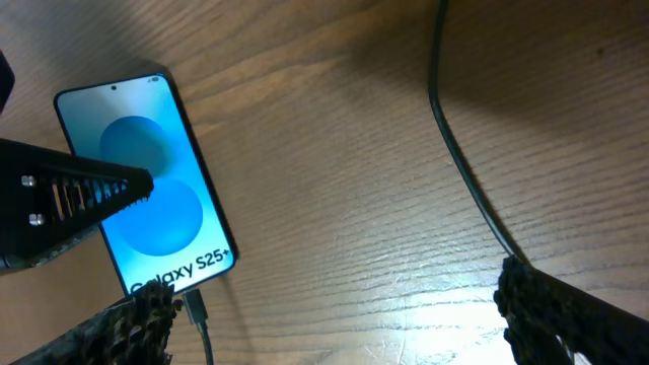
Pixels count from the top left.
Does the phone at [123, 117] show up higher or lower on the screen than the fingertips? higher
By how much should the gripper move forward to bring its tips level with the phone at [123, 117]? 15.6 cm
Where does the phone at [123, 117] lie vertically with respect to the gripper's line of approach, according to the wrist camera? up by 1.7 cm
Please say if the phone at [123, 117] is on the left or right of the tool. left
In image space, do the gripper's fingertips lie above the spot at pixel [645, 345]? yes
